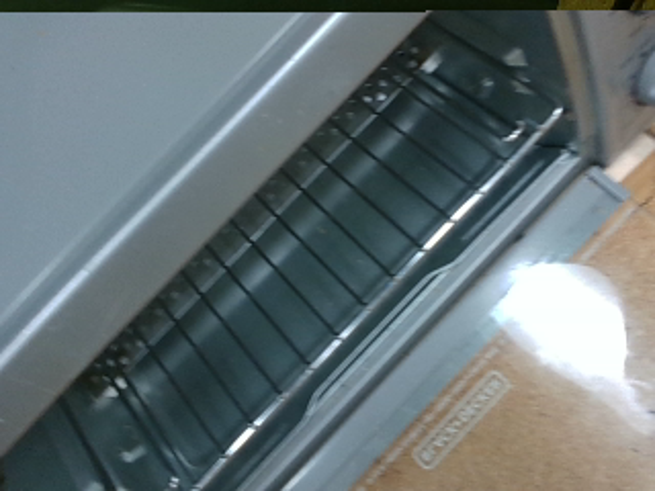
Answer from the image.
The camera depth at the spot at pixel (48, 50) is 0.229 m.
Of the spot at pixel (164, 416) and the spot at pixel (166, 119), the more distant from the viewpoint is the spot at pixel (164, 416).
The spot at pixel (316, 211) is farther from the camera than the spot at pixel (99, 113) by 0.157 m.
The 3D distance between the spot at pixel (316, 211) and the spot at pixel (475, 207) comes to 0.093 m.
In camera coordinates, the spot at pixel (412, 252) has a depth of 0.332 m.
